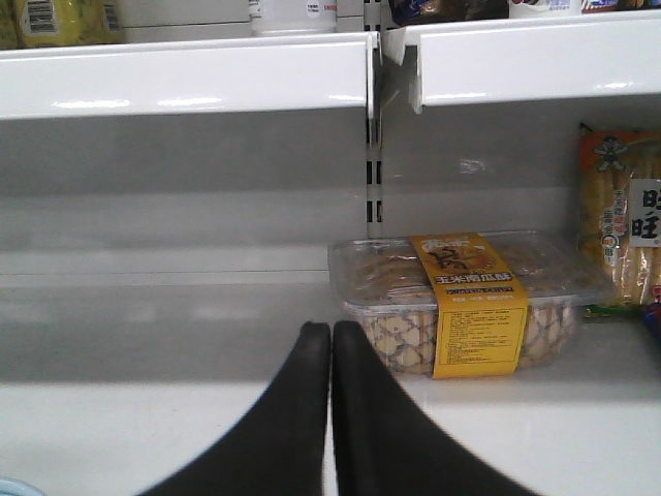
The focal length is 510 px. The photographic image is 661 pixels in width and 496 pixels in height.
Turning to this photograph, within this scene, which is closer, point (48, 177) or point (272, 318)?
point (272, 318)

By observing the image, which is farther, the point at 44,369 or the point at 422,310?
the point at 44,369

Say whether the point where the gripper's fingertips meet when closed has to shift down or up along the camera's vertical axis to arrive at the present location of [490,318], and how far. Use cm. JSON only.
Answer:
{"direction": "down", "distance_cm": 4.2}

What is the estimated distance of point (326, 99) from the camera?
24.3 cm

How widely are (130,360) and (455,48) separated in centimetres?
44.7

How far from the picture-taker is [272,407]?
8.1 centimetres

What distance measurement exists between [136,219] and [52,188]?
4.25 inches

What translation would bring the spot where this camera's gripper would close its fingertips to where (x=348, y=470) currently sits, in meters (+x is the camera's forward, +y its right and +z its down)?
(-0.046, 0.002, 0.005)

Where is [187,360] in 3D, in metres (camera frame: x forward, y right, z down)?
(0.507, -0.142, 0.127)

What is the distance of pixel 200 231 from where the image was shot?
641mm

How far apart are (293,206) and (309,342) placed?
1.710 feet

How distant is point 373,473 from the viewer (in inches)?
2.45

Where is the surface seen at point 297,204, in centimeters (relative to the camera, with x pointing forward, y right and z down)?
(61.9, -4.1, -3.4)

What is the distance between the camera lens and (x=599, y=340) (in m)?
0.50

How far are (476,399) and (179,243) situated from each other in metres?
0.40

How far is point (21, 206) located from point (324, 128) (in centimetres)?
39.6

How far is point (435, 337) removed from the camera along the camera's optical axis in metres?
0.44

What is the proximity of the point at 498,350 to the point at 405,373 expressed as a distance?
83mm

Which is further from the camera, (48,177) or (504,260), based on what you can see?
(48,177)

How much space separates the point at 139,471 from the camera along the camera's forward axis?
377 mm

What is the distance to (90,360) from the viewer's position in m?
0.52

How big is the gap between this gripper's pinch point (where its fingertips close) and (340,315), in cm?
44.4

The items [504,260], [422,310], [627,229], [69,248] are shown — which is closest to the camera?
[422,310]

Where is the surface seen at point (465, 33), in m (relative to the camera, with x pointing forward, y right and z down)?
(0.203, 0.053, -0.078)

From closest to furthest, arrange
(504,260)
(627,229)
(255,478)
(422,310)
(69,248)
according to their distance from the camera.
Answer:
(255,478), (422,310), (504,260), (627,229), (69,248)

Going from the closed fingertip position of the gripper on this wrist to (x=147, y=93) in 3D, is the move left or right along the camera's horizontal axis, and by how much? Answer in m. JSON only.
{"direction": "left", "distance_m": 0.090}

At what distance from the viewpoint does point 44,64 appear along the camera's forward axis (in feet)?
0.82
